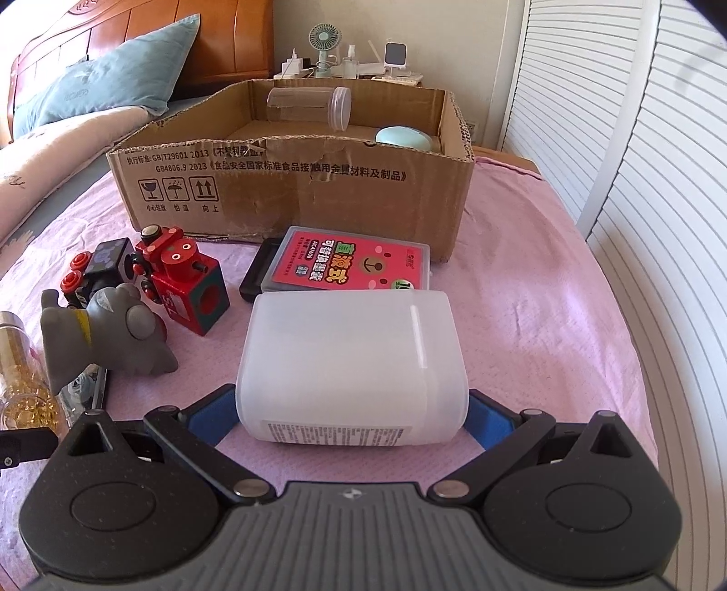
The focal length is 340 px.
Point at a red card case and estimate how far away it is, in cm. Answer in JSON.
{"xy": [354, 265], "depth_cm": 18.6}
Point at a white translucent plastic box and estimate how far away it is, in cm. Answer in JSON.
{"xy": [352, 363], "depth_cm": 12.1}
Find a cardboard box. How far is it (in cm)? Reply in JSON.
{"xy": [296, 181], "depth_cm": 18.5}
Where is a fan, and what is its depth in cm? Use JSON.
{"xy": [325, 46], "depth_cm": 82.7}
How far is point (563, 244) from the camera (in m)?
0.235
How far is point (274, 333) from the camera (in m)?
0.129
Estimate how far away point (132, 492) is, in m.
0.047
